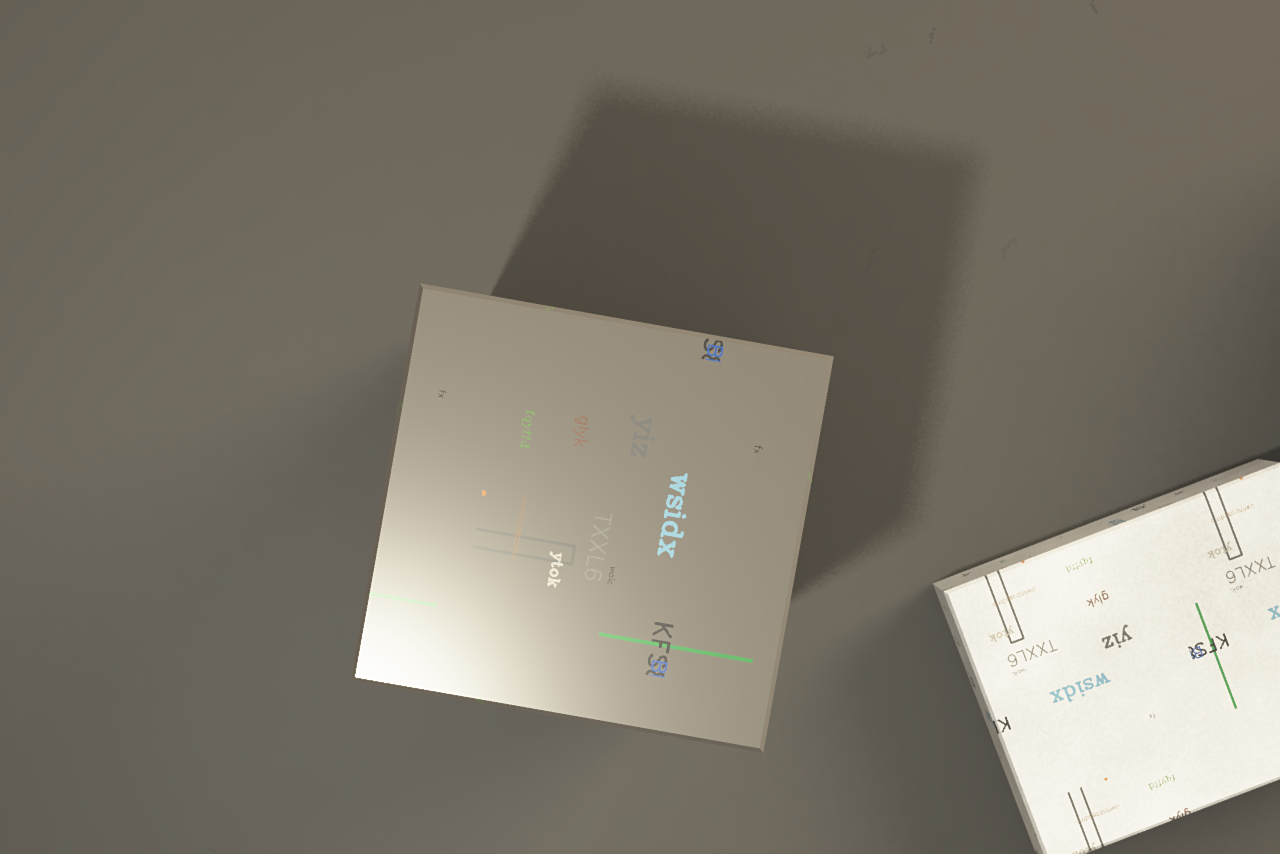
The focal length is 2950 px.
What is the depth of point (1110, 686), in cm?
69.4
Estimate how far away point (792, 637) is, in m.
0.721
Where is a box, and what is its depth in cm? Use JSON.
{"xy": [591, 518], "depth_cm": 51.0}
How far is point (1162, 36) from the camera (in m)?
0.718
